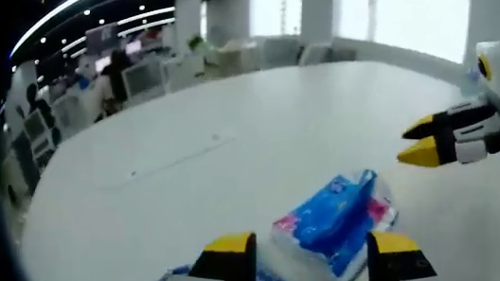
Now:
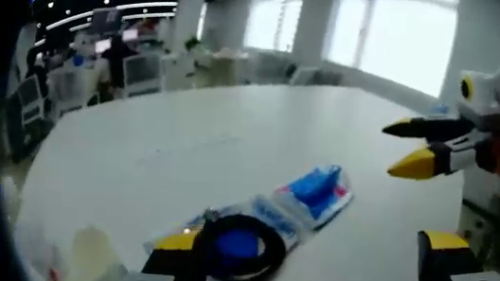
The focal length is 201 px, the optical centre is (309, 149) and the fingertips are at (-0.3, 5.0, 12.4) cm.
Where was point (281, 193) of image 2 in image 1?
[284, 233]
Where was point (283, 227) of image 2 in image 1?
out of view
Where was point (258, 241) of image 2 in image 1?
out of view
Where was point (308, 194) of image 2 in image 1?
[325, 233]
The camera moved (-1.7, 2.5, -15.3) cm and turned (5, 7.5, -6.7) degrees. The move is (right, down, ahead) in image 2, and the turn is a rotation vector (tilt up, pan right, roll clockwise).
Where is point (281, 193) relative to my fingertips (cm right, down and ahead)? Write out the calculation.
Same point in image 1: (284, 233)
Lens distortion: small
Without the rotation = (284, 233) rotated by (-5, -7.5, 6.7) degrees = (244, 252)
Shift in y = 252 − 193 = 59 px
Pixels from centre = 252 − 149 = 103 px
Depth = (focal length × move down − pixels from centre × move ahead) / shift = (201 × 2.5 − 103 × (-15.3)) / 59 = (502.5 − (-1575.9)) / 59 = 2078.4 / 59 = 35.2 cm
Right of the camera ≈ -5.0 cm
Down from the camera ≈ 7.9 cm
Offset = (right, down, depth) − fingertips = (-5.0, 7.9, 35.2) − (-0.3, 5.0, 12.4) = (-4.7, 2.9, 22.8) cm
Between the fingers? no
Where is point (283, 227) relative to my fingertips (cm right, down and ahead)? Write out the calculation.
Same point in image 1: out of view, so can't triangulate
Depth by eye ≈ 27.7 cm
Right of the camera ≈ -3.8 cm
Down from the camera ≈ 11.5 cm
Offset = (right, down, depth) − fingertips = (-3.8, 11.5, 27.7) − (-0.3, 5.0, 12.4) = (-3.5, 6.5, 15.3) cm
Between the fingers? no
